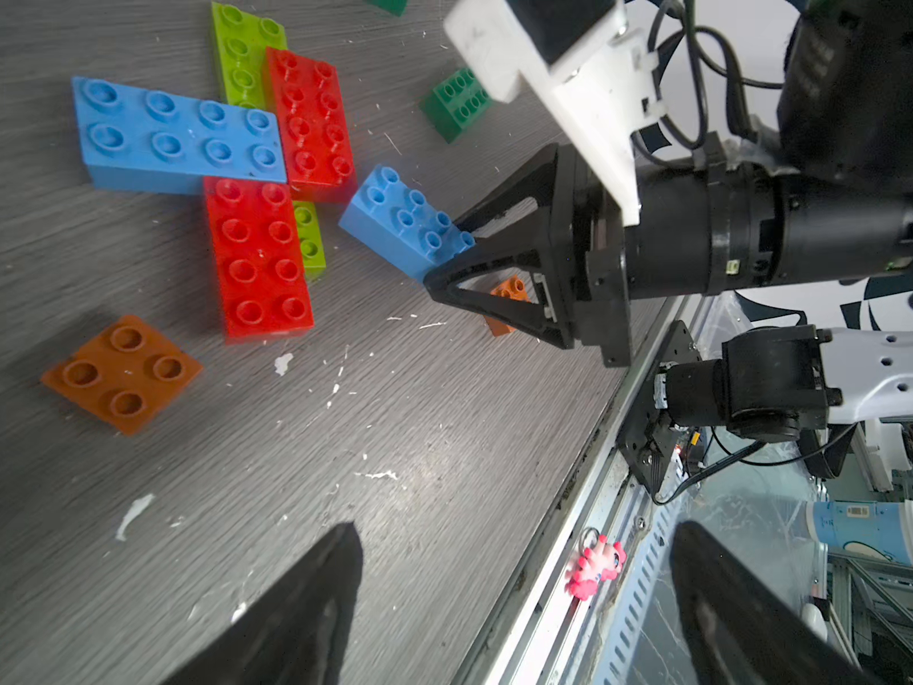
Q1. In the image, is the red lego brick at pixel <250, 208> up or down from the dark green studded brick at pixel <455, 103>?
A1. down

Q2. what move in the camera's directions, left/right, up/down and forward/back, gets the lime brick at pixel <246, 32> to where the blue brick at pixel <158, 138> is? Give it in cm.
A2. 0.1 cm to the left, 7.3 cm down, 4.8 cm back

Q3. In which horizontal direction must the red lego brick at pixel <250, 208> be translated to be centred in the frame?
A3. right

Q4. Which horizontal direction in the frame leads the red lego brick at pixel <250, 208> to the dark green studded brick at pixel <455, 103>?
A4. right

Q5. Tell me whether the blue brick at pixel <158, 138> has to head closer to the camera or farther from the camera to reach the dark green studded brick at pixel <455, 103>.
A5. farther

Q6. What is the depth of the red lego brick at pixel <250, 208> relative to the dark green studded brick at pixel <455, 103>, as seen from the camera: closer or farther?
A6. closer

